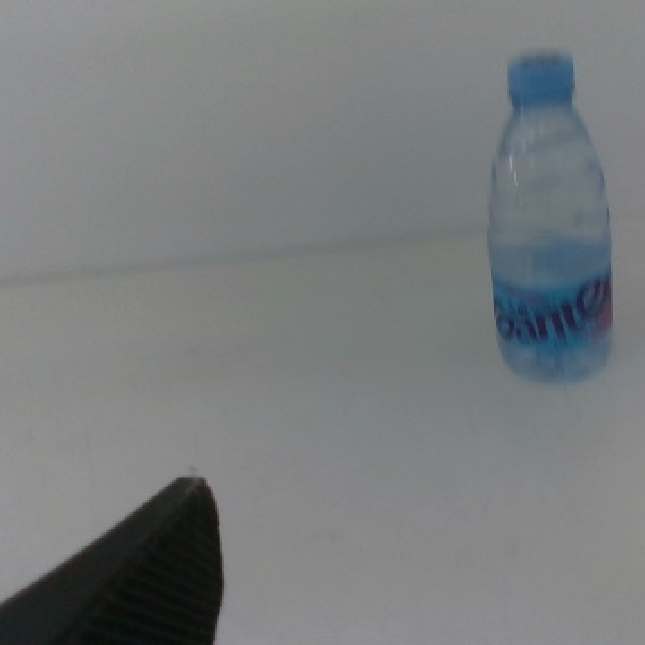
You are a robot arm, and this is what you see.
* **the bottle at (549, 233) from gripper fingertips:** 30 centimeters.
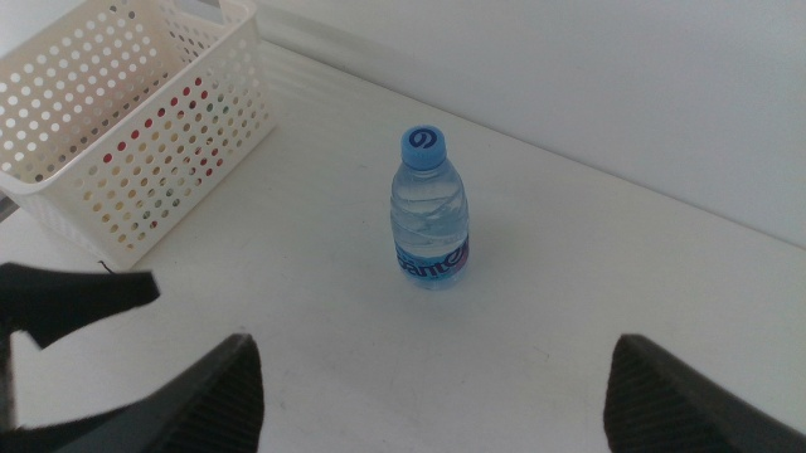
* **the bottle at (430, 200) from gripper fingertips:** 31 centimeters.
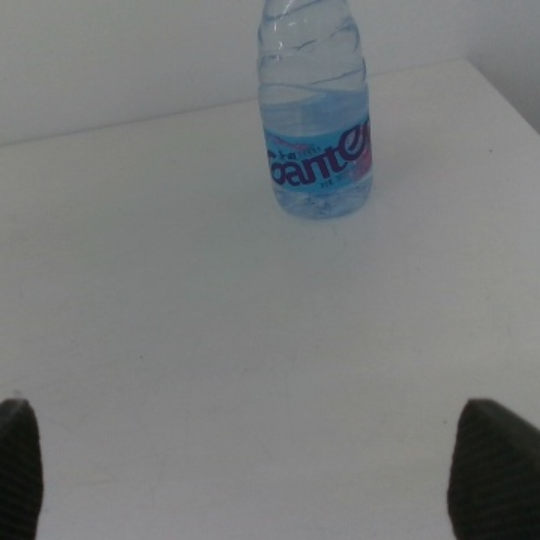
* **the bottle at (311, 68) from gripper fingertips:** 30 centimeters.
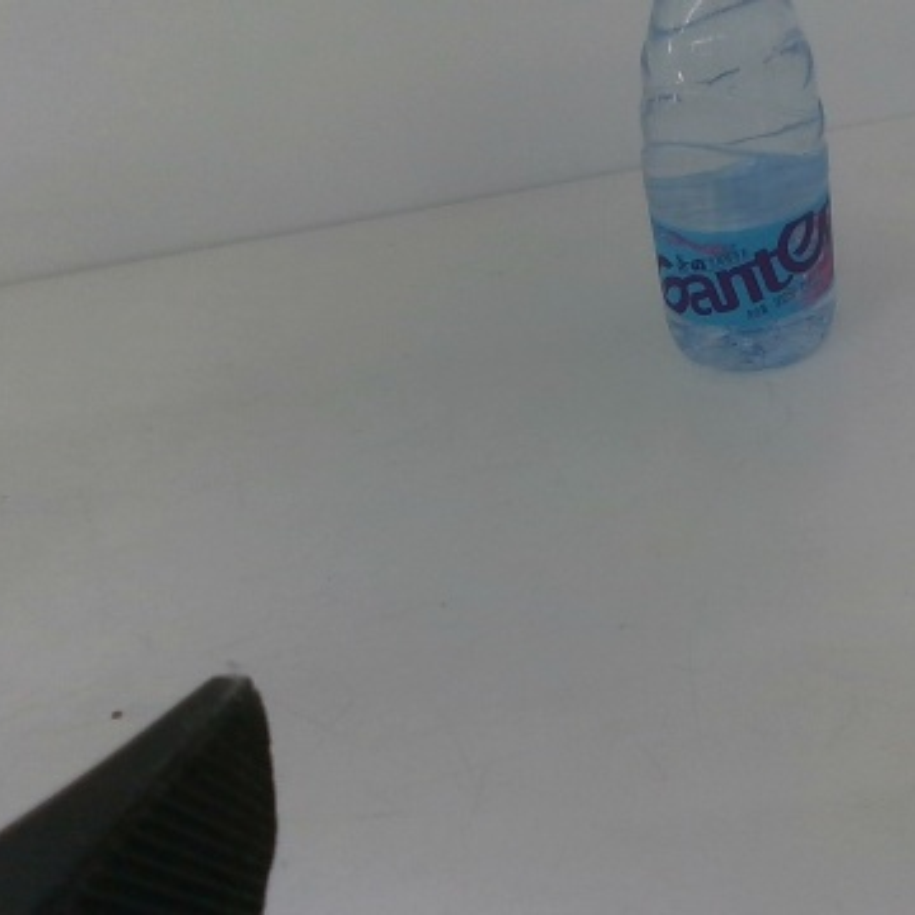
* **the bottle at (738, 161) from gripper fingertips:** 30 centimeters.
